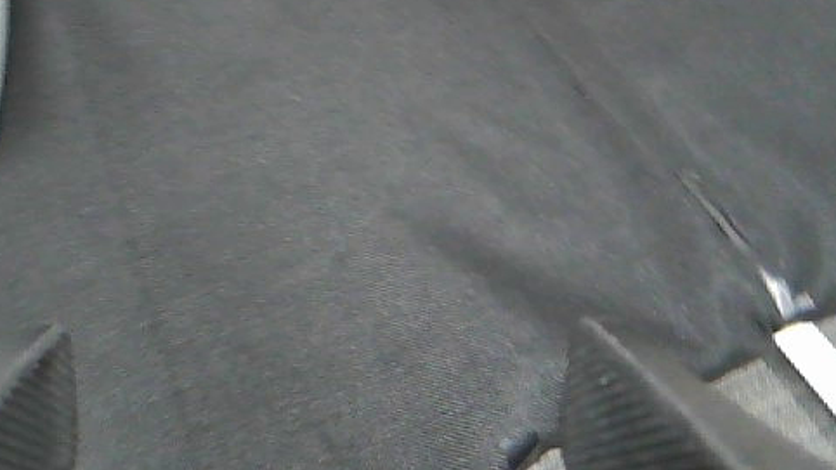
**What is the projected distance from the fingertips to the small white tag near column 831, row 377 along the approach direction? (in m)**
0.236 meters forward.

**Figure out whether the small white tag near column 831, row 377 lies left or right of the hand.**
My answer: right.

